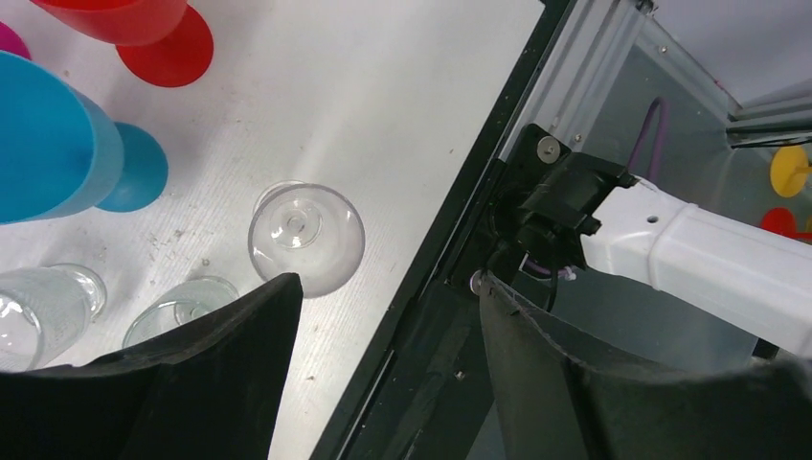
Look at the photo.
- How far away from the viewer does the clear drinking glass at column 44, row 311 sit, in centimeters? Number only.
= 25.2
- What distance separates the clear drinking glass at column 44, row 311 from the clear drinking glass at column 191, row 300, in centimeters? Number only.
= 8.3
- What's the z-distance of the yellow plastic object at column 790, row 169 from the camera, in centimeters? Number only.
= 58.1
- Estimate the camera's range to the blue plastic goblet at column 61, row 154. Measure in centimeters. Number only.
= 24.3
